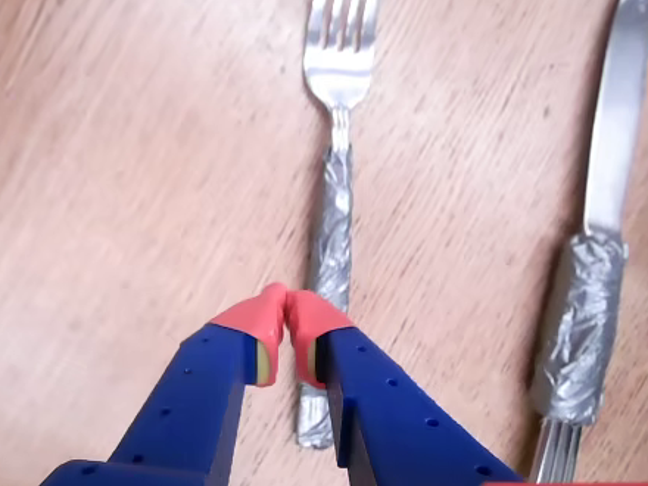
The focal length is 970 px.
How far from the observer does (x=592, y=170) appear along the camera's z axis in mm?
329

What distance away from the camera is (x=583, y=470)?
35.8 centimetres

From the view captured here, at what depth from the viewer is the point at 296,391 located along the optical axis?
32.3cm

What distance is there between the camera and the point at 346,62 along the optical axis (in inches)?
11.77

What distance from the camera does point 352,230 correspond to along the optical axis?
1.034 feet

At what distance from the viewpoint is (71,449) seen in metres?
0.300
